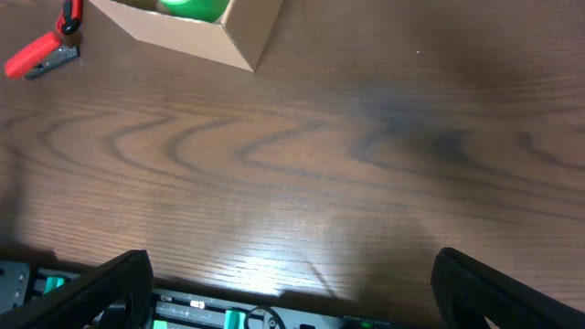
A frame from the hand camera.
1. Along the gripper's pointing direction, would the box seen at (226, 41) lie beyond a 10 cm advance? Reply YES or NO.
YES
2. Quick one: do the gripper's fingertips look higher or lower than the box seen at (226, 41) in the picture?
lower
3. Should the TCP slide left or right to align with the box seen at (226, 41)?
left
